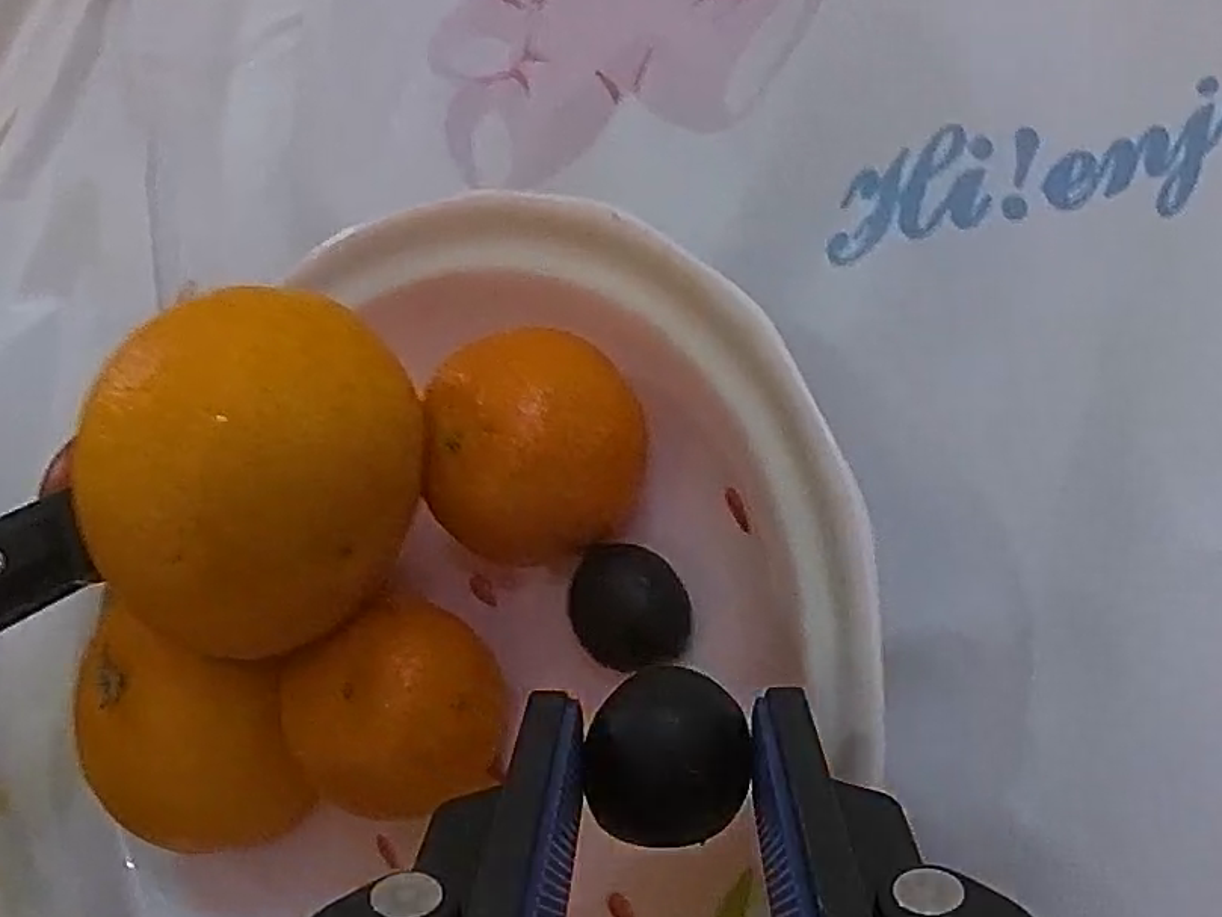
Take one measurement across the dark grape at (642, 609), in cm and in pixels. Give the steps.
Physical span ≈ 2.3 cm
Opposite edges: (567, 609), (692, 609)
Span in pixels = 692 − 567 = 125 px
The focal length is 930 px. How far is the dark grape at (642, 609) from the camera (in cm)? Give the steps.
Depth = focal length × physical span / span in pixels = 930 × 2.3 / 125 = 17.1 cm
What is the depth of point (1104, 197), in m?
0.14
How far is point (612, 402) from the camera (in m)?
0.16
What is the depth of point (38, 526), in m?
0.16
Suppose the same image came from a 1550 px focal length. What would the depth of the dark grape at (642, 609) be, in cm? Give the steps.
Depth = focal length × physical span / span in pixels = 1550 × 2.3 / 125 = 28.5 cm
